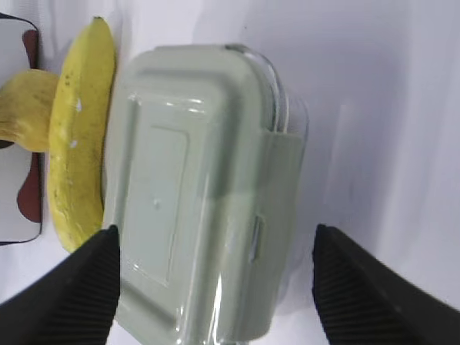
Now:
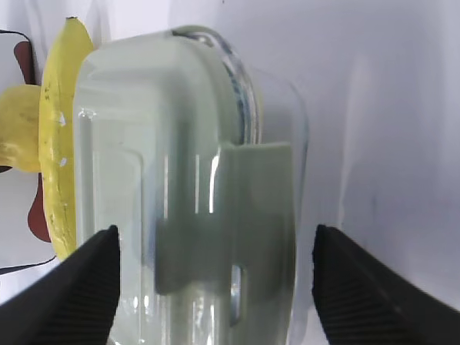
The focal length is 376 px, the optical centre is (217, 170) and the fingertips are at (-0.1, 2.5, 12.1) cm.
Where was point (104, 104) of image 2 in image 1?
[155, 93]
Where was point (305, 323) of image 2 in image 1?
[287, 285]
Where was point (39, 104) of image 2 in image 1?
[57, 88]
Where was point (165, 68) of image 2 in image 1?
[221, 72]
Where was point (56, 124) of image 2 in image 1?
[72, 108]
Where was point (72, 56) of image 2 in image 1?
[96, 51]
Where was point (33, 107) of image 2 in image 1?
[47, 91]
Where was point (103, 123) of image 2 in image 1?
[152, 108]
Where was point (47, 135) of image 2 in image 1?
[61, 118]
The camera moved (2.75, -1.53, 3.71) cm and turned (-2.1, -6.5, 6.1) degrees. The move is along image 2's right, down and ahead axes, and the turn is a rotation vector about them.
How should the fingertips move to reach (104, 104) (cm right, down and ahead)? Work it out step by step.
Match in image 1: (155, 93)
Lens distortion: small
With the camera's turn undone = (155, 93) rotated by (2.1, 6.5, -6.1) degrees = (189, 84)
Parallax in x = 189 - 104 = 85 px
Pixels from centre = 189 - 217 = -28 px
Depth = (focal length × move right - pixels from centre × move ahead) / parallax = (376 × 2.75 - (-28) × 3.71) / 85 = (1034 - (-103.88)) / 85 = 1137.88 / 85 = 13.4 cm
Right of the camera = (x - centre x) × depth / focal length = (104 - 217) × 13.4 / 376 = -4.0 cm
Down from the camera = (y - centre y) × depth / focal length = (104 - 170) × 13.4 / 376 = -2.4 cm
Offset = (right, down, depth) - fingertips = (-4.0, -2.4, 13.4) - (-0.1, 2.5, 12.1) = (-3.9, -4.9, 1.3) cm
Between the fingers? no
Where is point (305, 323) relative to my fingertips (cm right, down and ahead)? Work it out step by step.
Match in image 1: (287, 285)
Lens distortion: small
With the camera's turn undone = (287, 285) rotated by (2.1, 6.5, -6.1) degrees = (343, 263)
Parallax in y = 263 - 323 = -60 px
Pixels from centre = 263 - 170 = 93 px
Depth = (focal length × move down - pixels from centre × move ahead) / parallax = (376 × (-1.53) - 93 × 3.71) / (-60) = (-575.28 - 345.03) / (-60) = -920.31 / (-60) = 15.3 cm
Right of the camera = (x - centre x) × depth / focal length = (305 - 217) × 15.3 / 376 = 3.6 cm
Down from the camera = (y - centre y) × depth / focal length = (323 - 170) × 15.3 / 376 = 6.2 cm
Offset = (right, down, depth) - fingertips = (3.6, 6.2, 15.3) - (-0.1, 2.5, 12.1) = (3.7, 3.7, 3.2) cm
Between the fingers? no
